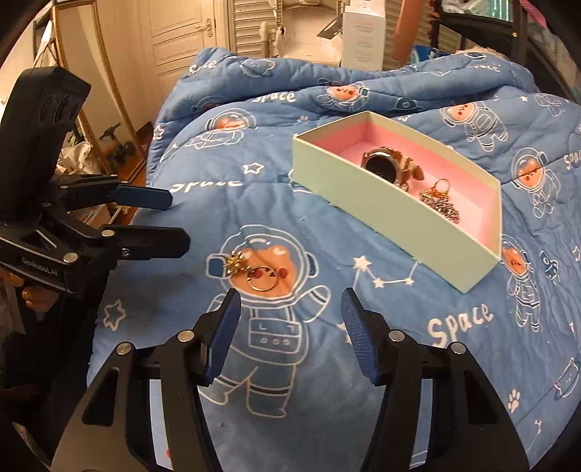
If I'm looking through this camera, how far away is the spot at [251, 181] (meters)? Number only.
0.217
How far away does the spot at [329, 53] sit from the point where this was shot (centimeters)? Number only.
93.4
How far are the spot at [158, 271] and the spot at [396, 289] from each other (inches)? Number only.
6.9
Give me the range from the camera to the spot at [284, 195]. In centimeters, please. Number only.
20.5
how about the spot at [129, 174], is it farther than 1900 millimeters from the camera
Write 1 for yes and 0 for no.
0
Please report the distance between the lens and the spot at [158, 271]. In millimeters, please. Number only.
145
